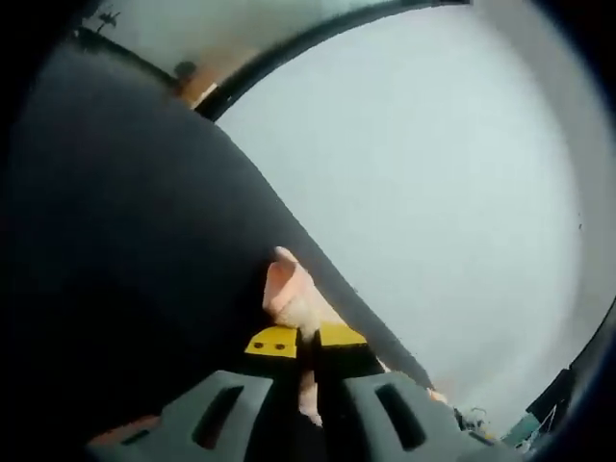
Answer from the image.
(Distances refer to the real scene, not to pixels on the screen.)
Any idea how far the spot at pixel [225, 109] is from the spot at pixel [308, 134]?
Roughly 10.6 in
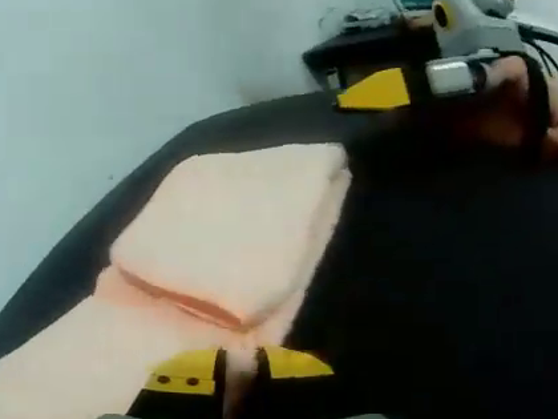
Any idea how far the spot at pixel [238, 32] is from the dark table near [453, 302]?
Roughly 34.7 in
